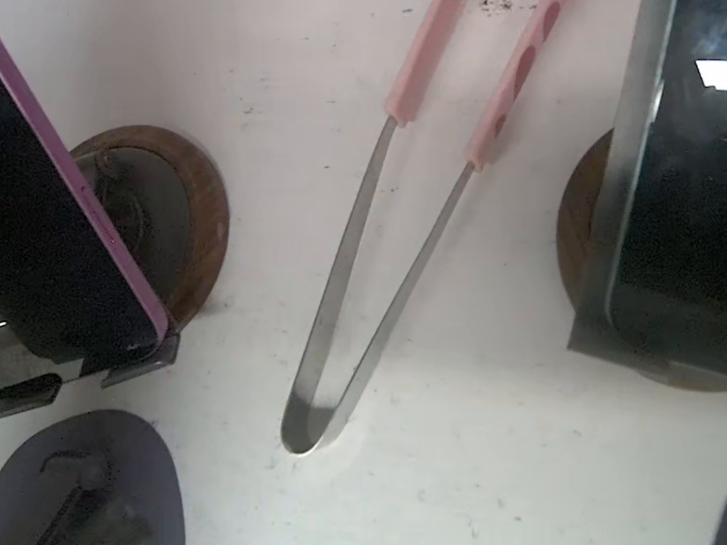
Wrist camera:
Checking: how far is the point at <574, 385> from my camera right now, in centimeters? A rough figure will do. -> 20 cm.
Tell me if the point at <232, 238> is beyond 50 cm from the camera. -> No.
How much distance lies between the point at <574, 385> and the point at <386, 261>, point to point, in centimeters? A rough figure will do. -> 8 cm.
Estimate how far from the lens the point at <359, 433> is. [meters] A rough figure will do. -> 0.22 m.
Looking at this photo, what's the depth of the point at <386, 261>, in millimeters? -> 228 mm.
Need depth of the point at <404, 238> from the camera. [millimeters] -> 227 mm.
